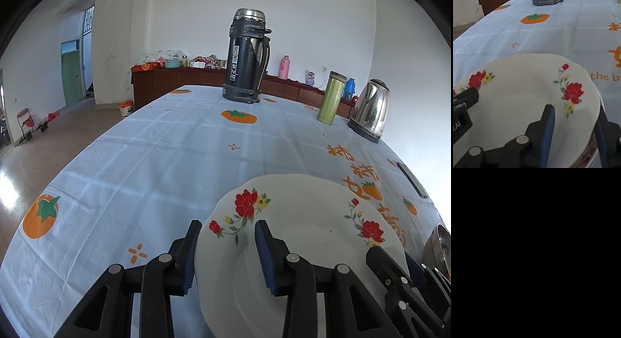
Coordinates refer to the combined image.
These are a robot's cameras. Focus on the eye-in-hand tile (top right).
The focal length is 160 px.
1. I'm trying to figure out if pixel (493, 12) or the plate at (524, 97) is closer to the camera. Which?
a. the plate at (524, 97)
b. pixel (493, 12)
a. the plate at (524, 97)
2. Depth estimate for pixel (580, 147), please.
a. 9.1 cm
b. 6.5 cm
a. 9.1 cm
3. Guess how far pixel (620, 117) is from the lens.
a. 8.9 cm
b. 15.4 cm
b. 15.4 cm
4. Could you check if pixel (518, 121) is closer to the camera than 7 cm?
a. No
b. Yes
a. No
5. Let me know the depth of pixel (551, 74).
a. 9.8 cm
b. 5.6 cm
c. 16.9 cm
c. 16.9 cm
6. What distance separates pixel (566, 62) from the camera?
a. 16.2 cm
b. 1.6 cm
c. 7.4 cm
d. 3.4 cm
a. 16.2 cm
